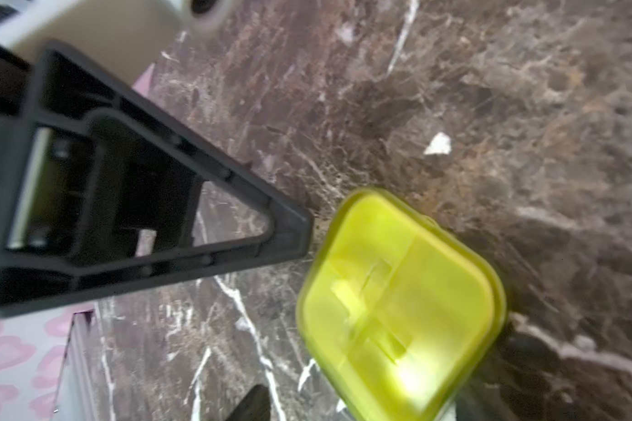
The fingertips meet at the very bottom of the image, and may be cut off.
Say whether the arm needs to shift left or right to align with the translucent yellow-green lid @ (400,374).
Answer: right
